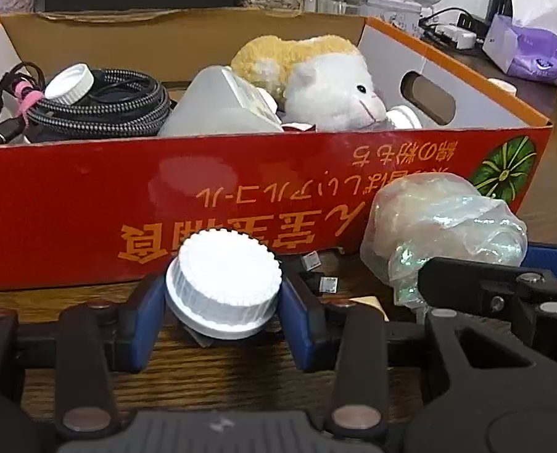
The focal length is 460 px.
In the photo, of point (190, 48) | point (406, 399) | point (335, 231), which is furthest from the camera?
point (190, 48)

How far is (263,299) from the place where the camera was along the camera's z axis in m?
0.14

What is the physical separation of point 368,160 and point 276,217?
46 millimetres

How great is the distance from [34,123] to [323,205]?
163mm

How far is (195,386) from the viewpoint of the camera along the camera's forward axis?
0.16 m

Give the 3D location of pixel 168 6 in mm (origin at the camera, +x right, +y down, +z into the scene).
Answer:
(-144, -293, 554)

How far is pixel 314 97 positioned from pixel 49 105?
15.7 centimetres

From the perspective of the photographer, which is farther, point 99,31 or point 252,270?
point 99,31

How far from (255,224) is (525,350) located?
131mm

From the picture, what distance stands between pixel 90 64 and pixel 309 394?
309 millimetres

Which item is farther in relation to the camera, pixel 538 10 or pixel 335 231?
pixel 538 10

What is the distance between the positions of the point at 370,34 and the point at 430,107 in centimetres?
11.0

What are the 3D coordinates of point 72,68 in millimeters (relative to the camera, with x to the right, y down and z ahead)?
(-118, -90, 236)

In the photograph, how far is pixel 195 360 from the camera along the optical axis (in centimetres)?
17.2

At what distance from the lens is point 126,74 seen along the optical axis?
286 millimetres

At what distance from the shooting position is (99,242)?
0.17 meters

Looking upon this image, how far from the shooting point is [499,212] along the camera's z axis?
6.92 inches

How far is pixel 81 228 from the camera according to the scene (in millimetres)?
165

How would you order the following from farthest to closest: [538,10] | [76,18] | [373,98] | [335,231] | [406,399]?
[538,10] → [76,18] → [373,98] → [335,231] → [406,399]

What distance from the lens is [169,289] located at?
0.15 metres

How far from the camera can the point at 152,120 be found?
0.25 meters

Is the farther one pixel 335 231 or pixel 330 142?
pixel 335 231

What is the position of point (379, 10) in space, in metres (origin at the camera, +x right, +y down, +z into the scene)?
(0.159, -0.319, 0.630)
